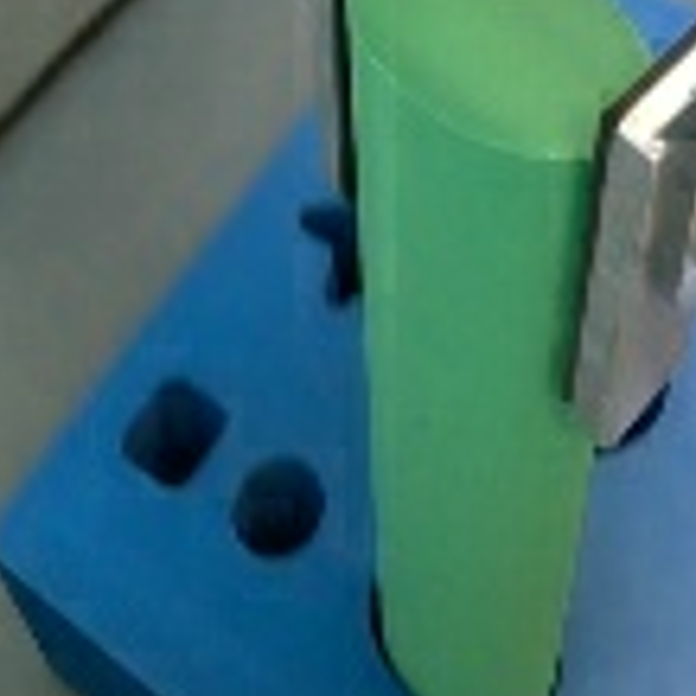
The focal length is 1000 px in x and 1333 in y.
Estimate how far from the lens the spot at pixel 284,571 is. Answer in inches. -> Maybe 9.2 in.
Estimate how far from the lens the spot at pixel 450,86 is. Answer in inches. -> Maybe 5.1 in.
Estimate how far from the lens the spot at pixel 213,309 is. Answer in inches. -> Maybe 10.8 in.
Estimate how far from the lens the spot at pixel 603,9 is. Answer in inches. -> Maybe 5.5 in.
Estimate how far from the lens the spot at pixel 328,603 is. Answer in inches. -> Maybe 8.9 in.
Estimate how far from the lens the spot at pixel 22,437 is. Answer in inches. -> Maybe 12.8 in.
